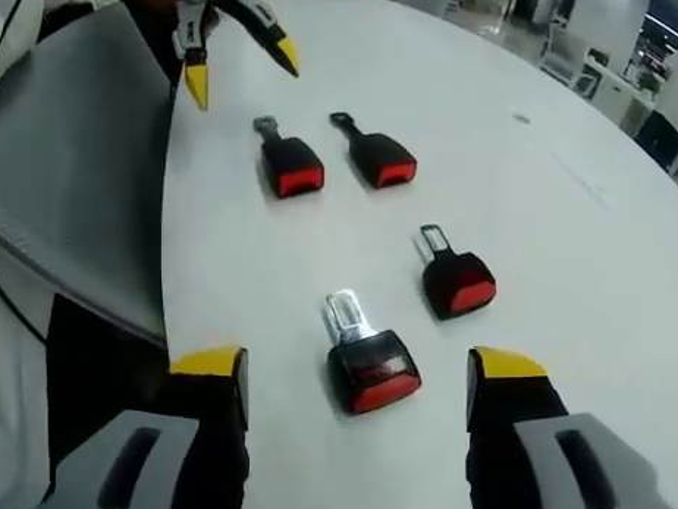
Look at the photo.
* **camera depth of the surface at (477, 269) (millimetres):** 238
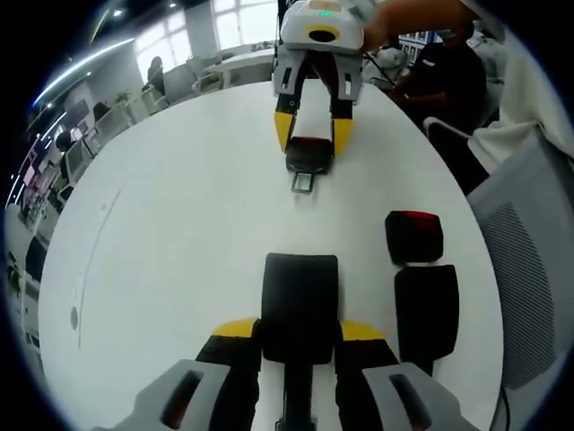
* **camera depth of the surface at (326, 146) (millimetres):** 199
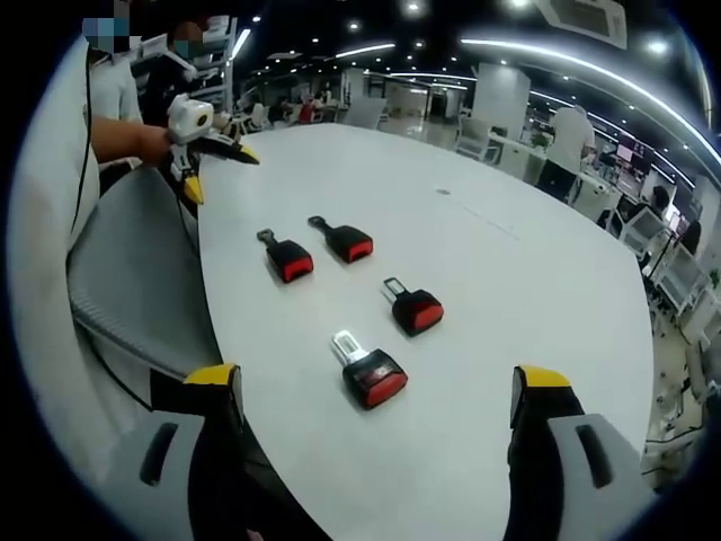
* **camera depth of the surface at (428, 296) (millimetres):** 288
